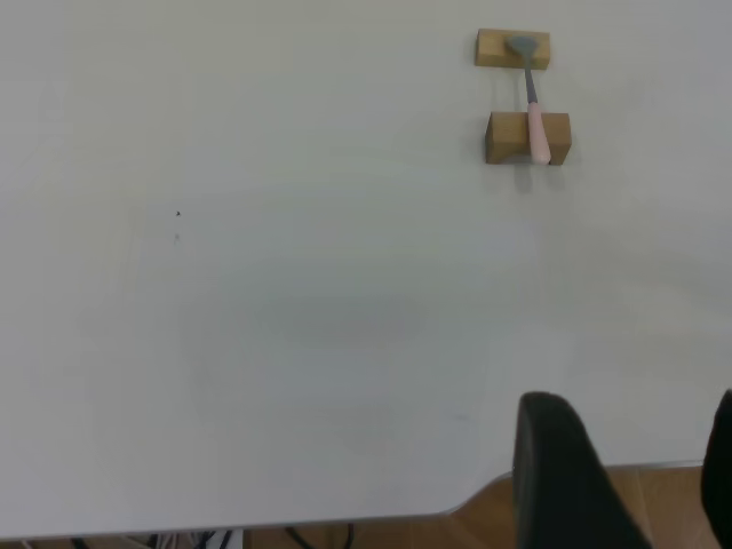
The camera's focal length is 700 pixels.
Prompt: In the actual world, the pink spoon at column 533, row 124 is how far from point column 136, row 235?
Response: 30.5 cm

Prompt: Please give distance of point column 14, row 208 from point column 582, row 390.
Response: 43.7 cm

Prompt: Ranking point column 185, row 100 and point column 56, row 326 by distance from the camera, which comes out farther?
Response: point column 185, row 100

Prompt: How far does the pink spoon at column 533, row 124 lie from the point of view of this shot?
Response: 51.5 cm

